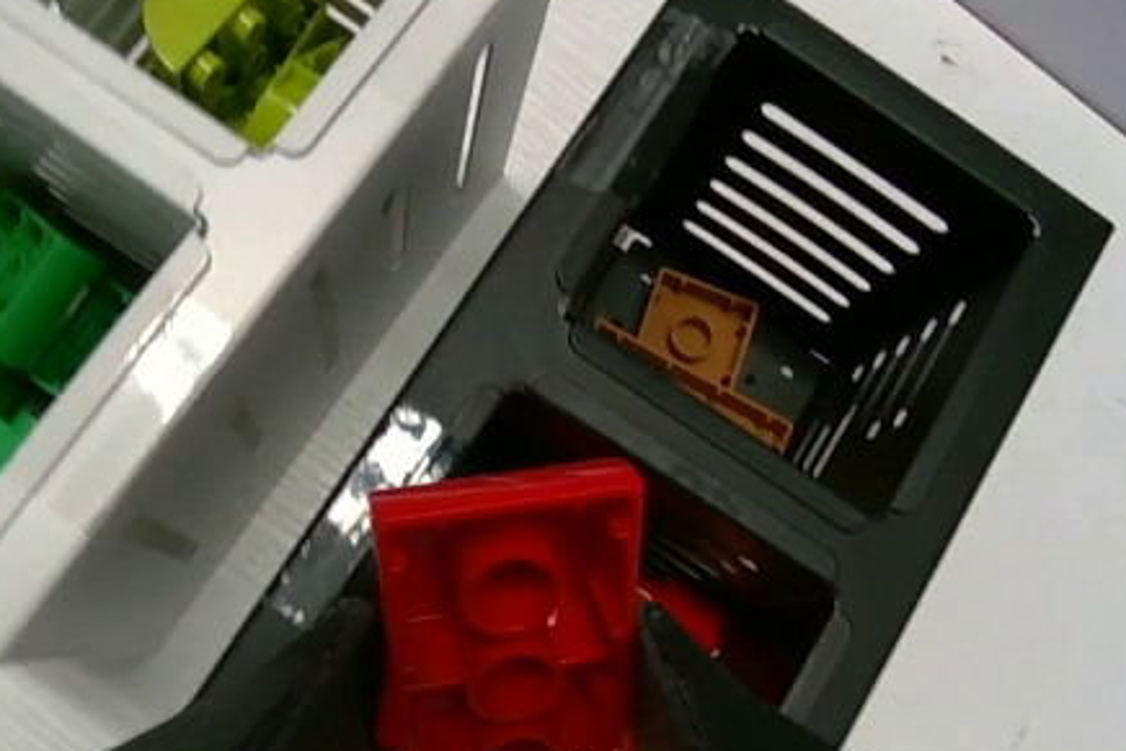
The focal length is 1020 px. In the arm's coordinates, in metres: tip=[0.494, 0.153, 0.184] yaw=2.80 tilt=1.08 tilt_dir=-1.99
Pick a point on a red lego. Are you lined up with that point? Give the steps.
Red lego: at (507, 574)
Spot straight below the gripper: (502, 625)
Error right in the image ≈ 0.000 m
Error up in the image ≈ 0.006 m
Image right, in the arm's axes = (cos(yaw), sin(yaw)) = (cos(2.80), sin(2.80)) = (-0.942, 0.335)
Image up, in the arm's axes = (-sin(yaw), cos(yaw)) = (-0.335, -0.942)
Move = error right × image right + error up × image up = 0.000 × (-0.942, 0.335) + 0.006 × (-0.335, -0.942) = (-0.002, -0.006) m
Goal = tip + move = (0.494, 0.153) + (-0.002, -0.006) = (0.492, 0.147) m
Length of the move = √((-0.002)² + (-0.006)²) = 0.006 m
Lined up (within 0.02 m)? 0.006 < 0.02, so yes
